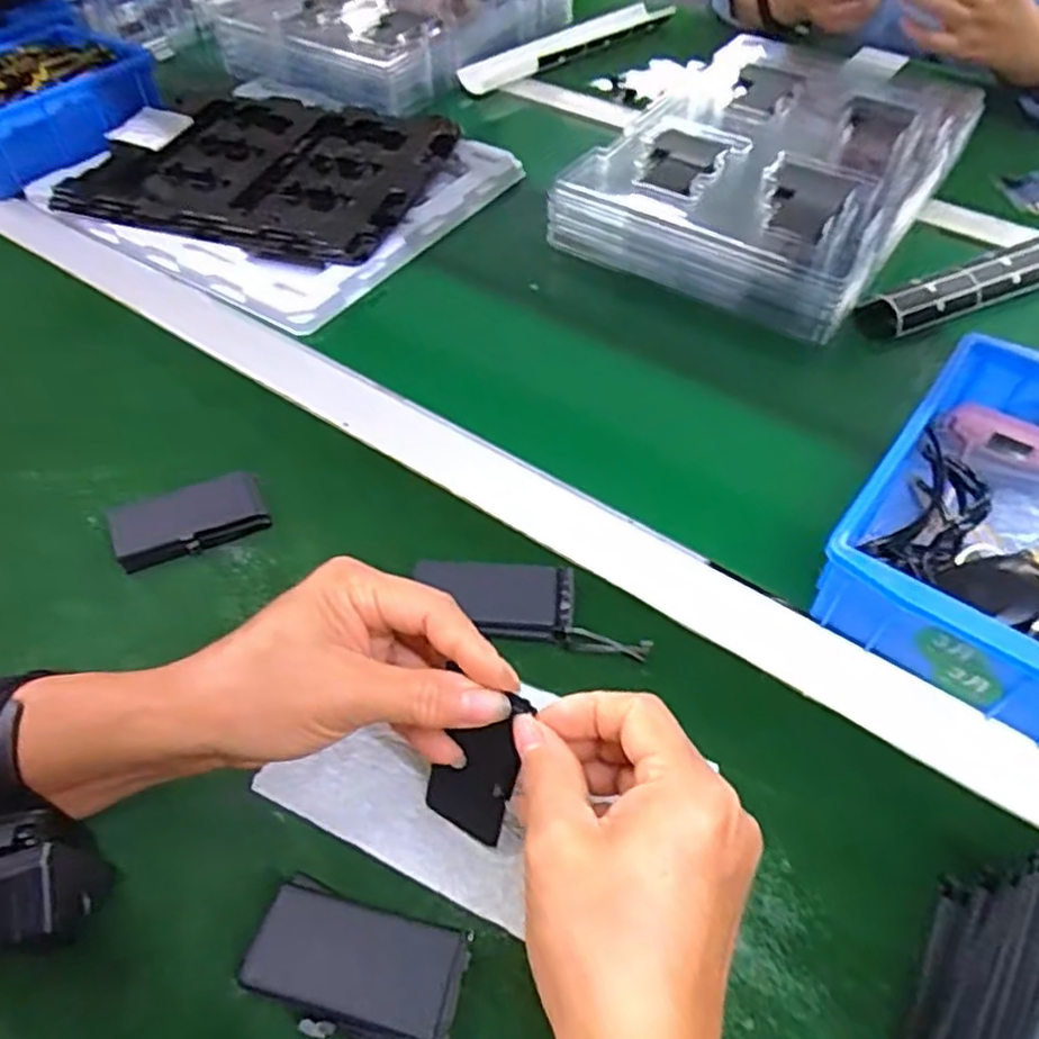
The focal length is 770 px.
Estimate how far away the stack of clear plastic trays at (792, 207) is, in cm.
65.0
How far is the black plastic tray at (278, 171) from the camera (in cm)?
65.3
